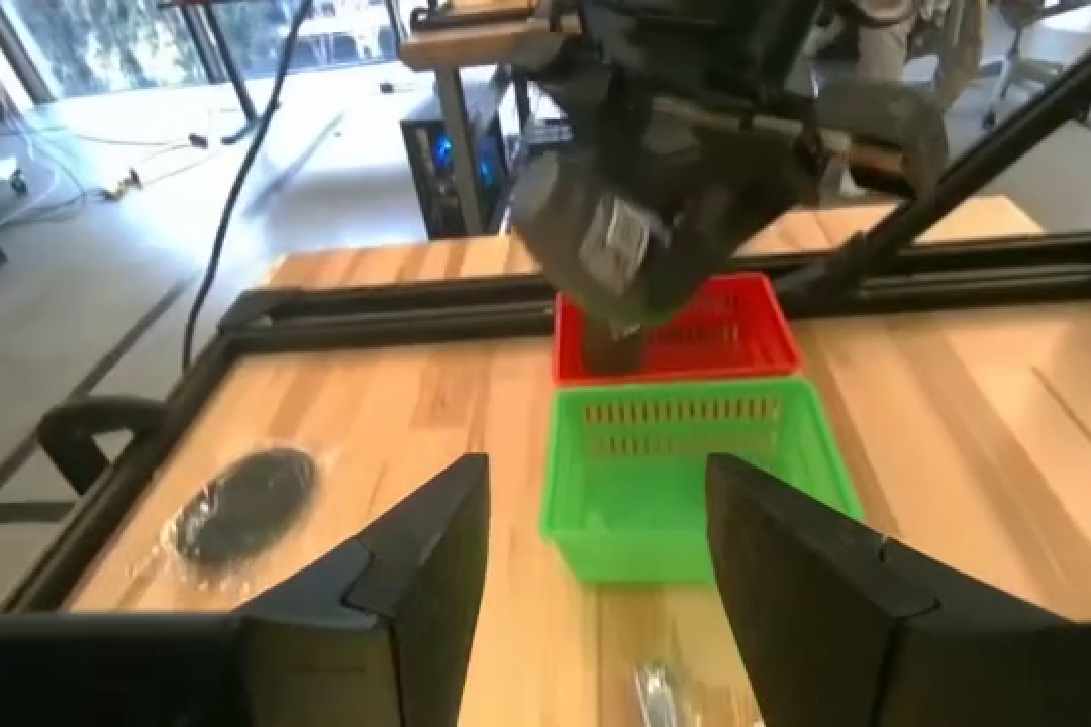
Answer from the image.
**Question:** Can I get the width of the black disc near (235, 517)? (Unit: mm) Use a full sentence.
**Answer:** To grasp the black disc near (235, 517), the gripper must open about 97 millimetres.

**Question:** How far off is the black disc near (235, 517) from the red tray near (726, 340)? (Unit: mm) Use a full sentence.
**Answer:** The direct distance between the red tray near (726, 340) and the black disc near (235, 517) works out to 357 millimetres.

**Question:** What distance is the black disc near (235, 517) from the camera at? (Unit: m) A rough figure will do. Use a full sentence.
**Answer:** In camera coordinates, the black disc near (235, 517) has a depth of 0.42 metres.

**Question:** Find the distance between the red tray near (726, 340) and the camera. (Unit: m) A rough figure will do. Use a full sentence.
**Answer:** Measured from the camera, the red tray near (726, 340) is 0.47 metres away.

